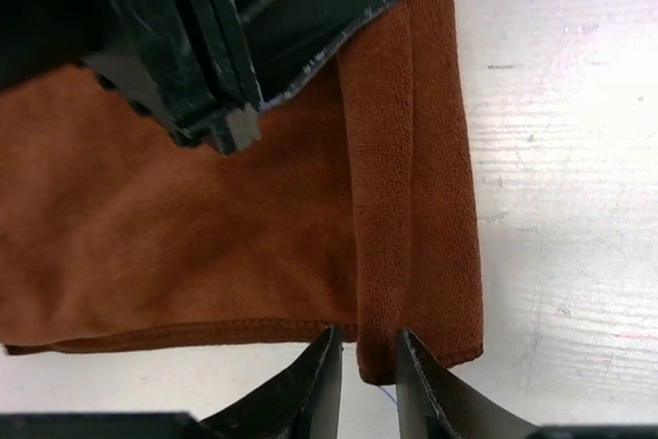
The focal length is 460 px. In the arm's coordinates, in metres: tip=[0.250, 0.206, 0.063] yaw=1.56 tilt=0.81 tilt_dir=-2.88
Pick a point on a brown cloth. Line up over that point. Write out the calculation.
Brown cloth: at (134, 242)
Spot straight below the gripper: (375, 333)
Gap right in the picture ≈ -0.114 m
Gap up in the picture ≈ 0.031 m
Picture right, in the arm's axes = (cos(yaw), sin(yaw)) = (cos(1.56), sin(1.56)) = (0.011, 1.000)
Picture up, in the arm's axes = (-sin(yaw), cos(yaw)) = (-1.000, 0.011)
Move = gap right × picture right + gap up × picture up = -0.114 × (0.011, 1.000) + 0.031 × (-1.000, 0.011) = (-0.032, -0.114) m
Goal = tip + move = (0.250, 0.206) + (-0.032, -0.114) = (0.218, 0.092) m
Distance to move = √((-0.032)² + (-0.114)²) = 0.118 m
Lined up to begin with (within 0.02 m)? 0.118 ≥ 0.02, so no
